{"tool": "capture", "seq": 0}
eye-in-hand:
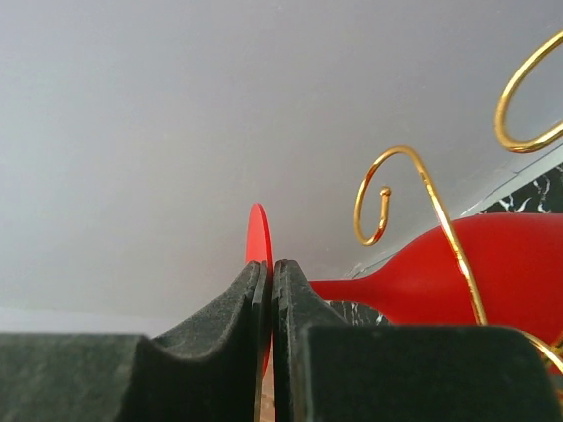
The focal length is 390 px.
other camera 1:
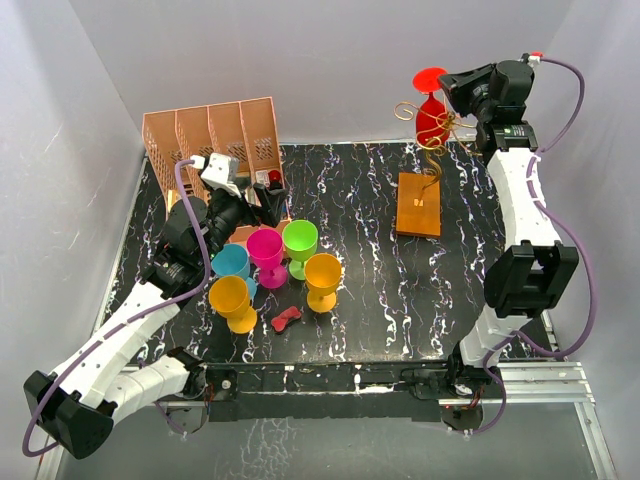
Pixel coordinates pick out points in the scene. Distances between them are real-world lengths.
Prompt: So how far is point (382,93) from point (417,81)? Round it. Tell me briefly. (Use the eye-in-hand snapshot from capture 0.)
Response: roughly 0.04 meters

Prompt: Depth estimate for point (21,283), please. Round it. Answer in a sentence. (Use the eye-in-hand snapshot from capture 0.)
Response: I'd say 0.76 meters.

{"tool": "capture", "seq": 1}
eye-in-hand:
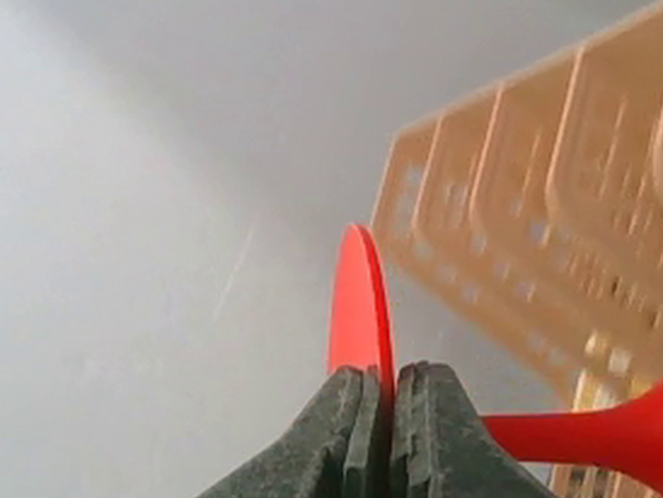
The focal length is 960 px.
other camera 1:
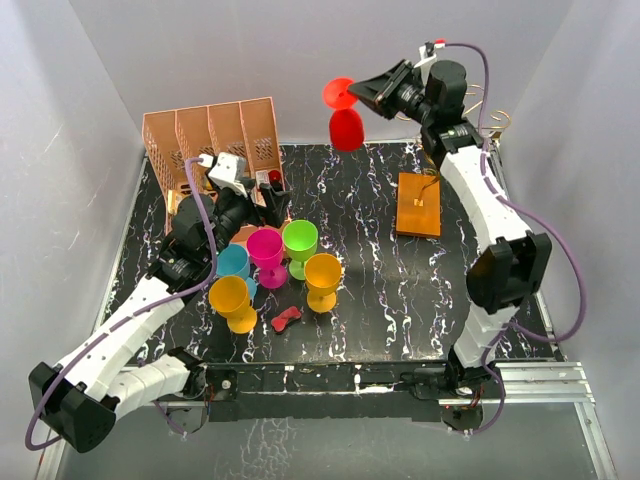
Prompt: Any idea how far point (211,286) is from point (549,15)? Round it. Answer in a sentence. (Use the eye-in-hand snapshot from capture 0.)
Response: I'd say 0.69 meters.

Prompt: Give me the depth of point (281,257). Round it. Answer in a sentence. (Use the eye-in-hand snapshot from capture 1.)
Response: The camera is 0.82 meters from point (281,257).

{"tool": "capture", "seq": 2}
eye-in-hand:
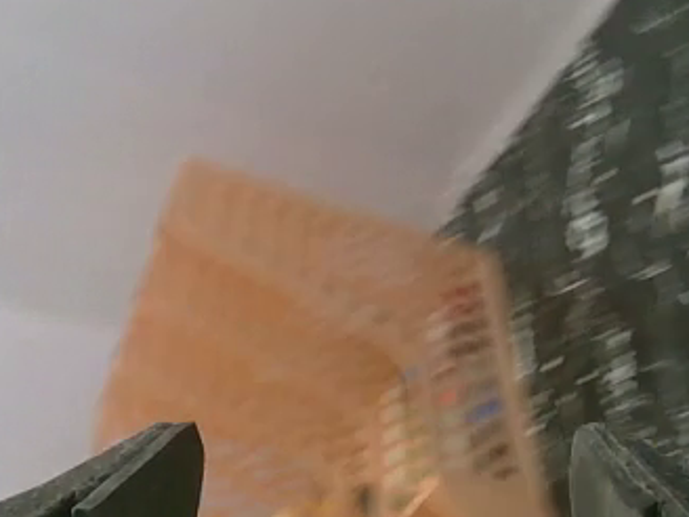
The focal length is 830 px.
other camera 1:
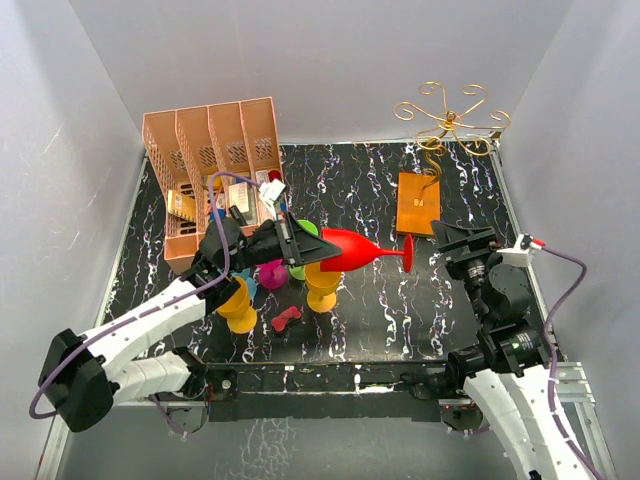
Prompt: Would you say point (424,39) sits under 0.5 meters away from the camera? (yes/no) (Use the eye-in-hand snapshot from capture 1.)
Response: No

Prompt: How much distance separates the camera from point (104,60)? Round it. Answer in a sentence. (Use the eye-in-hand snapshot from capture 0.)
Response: Point (104,60) sits about 0.37 meters away.

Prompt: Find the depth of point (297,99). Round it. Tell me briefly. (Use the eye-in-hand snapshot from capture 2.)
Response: Approximately 0.79 meters.

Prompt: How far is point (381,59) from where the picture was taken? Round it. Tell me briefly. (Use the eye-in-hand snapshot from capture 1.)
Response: Depth: 0.82 meters.

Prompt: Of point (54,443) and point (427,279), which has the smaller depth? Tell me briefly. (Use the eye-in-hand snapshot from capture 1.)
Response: Going with point (427,279).

